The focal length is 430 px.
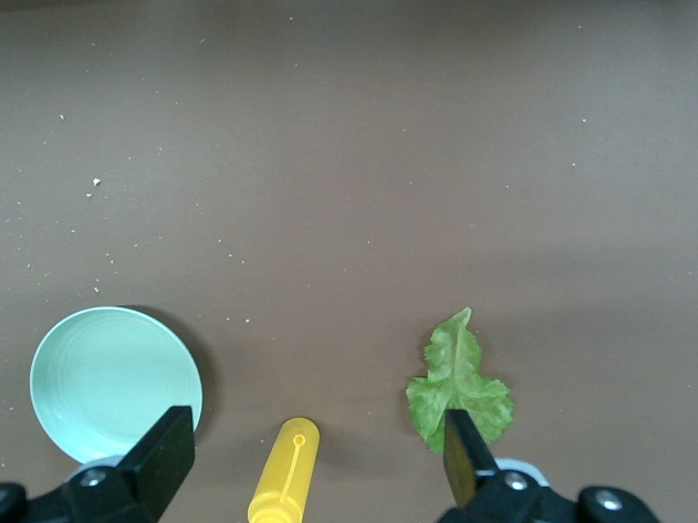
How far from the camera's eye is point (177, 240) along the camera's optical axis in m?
0.480

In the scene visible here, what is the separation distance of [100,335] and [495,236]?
0.458m

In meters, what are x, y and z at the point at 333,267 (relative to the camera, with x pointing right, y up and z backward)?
(-0.017, -0.006, -0.476)

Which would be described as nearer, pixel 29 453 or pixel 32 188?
pixel 32 188

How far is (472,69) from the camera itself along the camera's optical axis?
44.3cm

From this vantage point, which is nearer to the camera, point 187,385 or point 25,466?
point 187,385

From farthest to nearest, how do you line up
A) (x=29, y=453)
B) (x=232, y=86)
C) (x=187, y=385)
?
(x=29, y=453)
(x=187, y=385)
(x=232, y=86)

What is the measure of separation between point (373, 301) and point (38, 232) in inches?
15.35

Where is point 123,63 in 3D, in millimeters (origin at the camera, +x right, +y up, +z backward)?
(-242, 213, -458)

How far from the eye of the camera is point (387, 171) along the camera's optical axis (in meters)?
0.460

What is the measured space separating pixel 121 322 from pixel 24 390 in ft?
0.533

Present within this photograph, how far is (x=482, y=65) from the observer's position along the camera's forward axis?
1.452ft

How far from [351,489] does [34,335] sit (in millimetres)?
418

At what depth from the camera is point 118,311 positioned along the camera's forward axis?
470mm

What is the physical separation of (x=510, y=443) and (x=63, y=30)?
2.218ft

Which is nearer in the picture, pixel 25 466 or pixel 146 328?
pixel 146 328

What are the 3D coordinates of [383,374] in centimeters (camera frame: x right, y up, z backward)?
(3.9, -12.9, -49.0)

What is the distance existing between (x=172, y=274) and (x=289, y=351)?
0.159 meters

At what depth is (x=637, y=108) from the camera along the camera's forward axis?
17.37 inches

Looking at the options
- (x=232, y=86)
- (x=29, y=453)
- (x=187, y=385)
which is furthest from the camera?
(x=29, y=453)

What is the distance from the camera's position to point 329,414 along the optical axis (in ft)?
1.638

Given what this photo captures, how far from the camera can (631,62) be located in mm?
436

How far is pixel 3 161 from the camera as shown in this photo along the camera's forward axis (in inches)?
18.79
